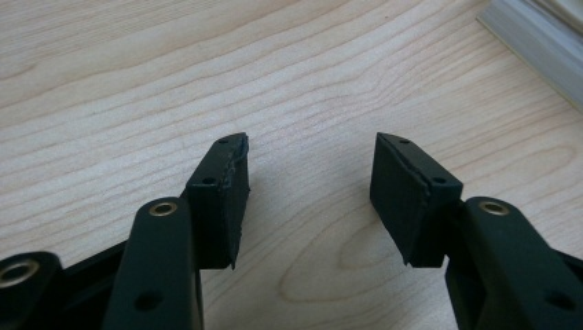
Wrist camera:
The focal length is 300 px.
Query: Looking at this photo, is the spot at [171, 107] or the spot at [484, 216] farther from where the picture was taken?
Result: The spot at [171, 107]
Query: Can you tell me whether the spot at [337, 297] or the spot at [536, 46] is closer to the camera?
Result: The spot at [337, 297]
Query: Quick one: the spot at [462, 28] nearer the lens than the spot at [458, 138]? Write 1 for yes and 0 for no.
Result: 0
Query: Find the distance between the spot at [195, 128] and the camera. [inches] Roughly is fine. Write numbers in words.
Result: Five inches
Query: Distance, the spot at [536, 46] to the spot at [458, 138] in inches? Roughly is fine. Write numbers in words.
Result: Two inches
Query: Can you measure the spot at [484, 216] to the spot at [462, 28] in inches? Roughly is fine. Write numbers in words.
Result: Five inches
